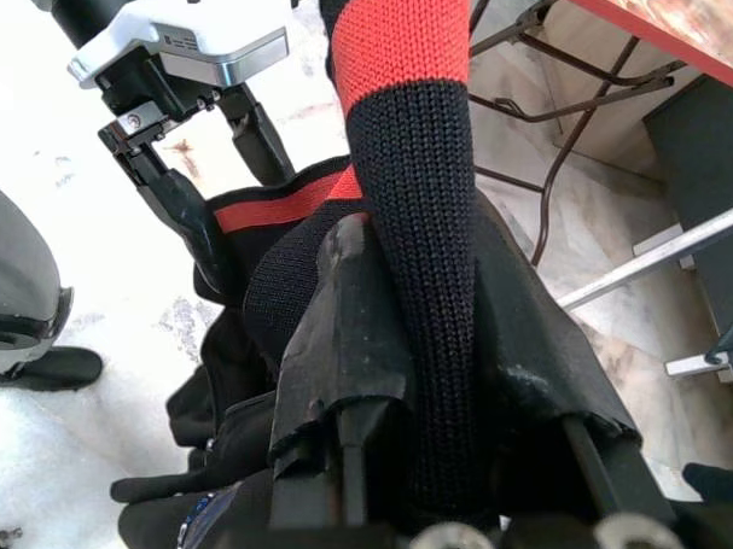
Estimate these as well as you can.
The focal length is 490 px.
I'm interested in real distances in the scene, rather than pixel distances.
### How far are pixel [12, 401] and pixel [616, 88] from each other?
131.4 centimeters.

### Tell me how far into the scene pixel [140, 317] sits, measured from the camera.
85.1 centimeters.

### camera to pixel [12, 401] longer than camera to pixel [175, 12]?
Yes.

### Work out how far pixel [35, 460] is from the camera's viewpoint.
71.8 centimeters.

### From where this photo was taken, how far away is pixel [616, 88]?
110.7 centimeters.

